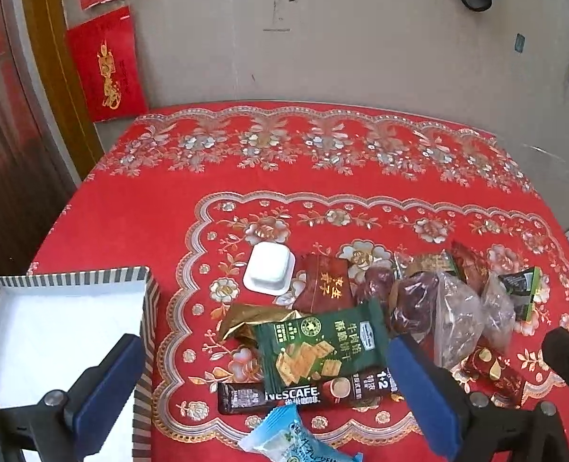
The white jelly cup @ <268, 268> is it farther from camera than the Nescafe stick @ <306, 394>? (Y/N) Y
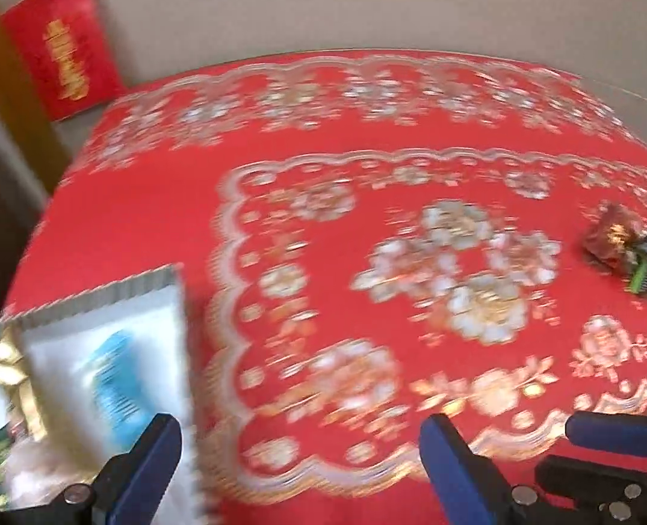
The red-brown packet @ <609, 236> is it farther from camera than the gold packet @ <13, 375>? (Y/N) Y
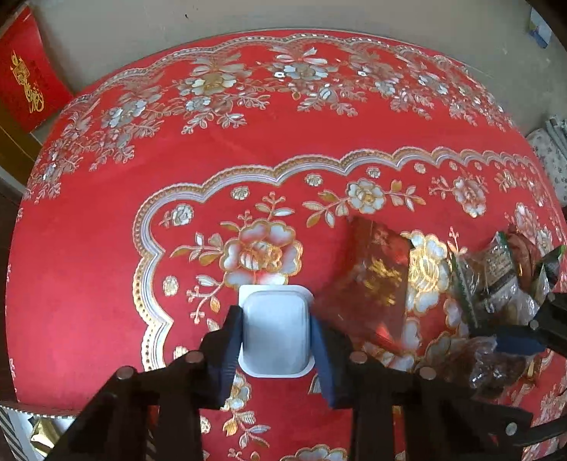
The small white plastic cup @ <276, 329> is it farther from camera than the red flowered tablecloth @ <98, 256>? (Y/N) N
